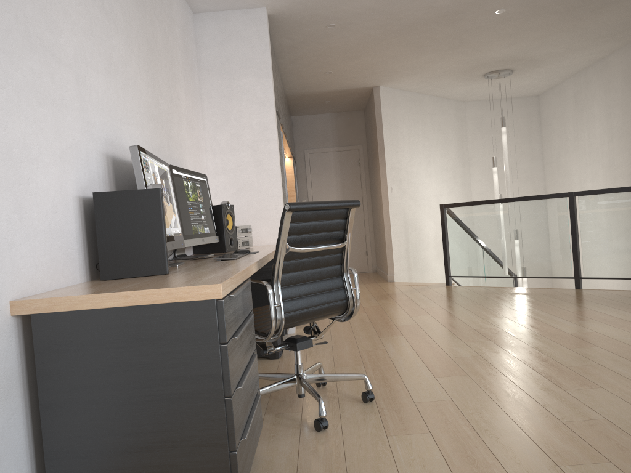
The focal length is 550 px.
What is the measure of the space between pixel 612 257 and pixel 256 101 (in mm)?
3772

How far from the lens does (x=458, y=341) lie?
3779mm

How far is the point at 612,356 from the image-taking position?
3.10 metres

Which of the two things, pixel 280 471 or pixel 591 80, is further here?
pixel 591 80

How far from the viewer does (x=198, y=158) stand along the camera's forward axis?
13.8 feet

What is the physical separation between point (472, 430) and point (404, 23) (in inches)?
159

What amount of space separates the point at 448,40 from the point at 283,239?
4.29 m

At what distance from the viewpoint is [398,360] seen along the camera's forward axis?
341 centimetres

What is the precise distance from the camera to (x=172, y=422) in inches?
60.5

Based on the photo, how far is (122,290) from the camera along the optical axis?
61.9 inches

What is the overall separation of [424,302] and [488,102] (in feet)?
16.0

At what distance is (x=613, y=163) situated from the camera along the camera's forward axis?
6962 millimetres

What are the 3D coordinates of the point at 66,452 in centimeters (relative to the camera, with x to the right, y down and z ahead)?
(-70, 61, 154)

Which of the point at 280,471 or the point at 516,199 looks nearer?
the point at 280,471

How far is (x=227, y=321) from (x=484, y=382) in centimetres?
178

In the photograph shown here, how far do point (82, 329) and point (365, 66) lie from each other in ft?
18.3

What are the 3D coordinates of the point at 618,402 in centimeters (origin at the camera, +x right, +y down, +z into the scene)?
(134, 73, 240)

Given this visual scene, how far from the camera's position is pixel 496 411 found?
2.41 m

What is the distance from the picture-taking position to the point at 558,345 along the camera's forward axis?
136 inches

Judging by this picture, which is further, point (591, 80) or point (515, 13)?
point (591, 80)

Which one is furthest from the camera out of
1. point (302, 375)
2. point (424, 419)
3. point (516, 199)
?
point (516, 199)

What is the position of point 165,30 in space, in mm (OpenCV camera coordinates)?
(-968, -1330, 3526)

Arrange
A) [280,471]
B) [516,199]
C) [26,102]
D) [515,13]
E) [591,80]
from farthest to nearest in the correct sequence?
[591,80]
[516,199]
[515,13]
[280,471]
[26,102]
